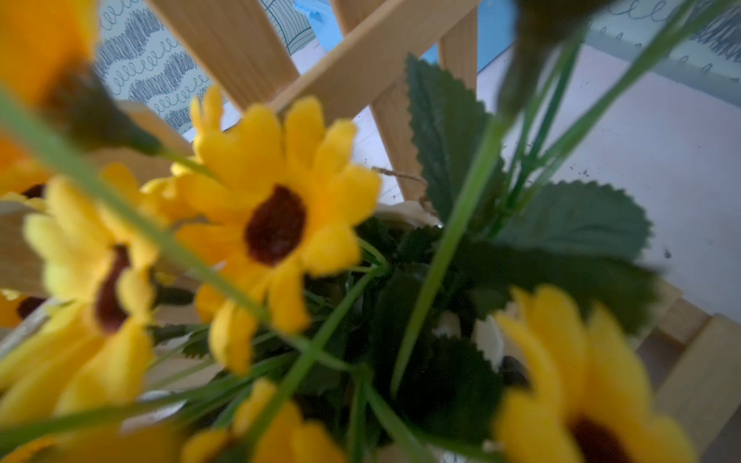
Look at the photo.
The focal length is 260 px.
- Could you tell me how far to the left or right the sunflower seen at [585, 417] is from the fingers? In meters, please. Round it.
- From here, 0.05 meters right.
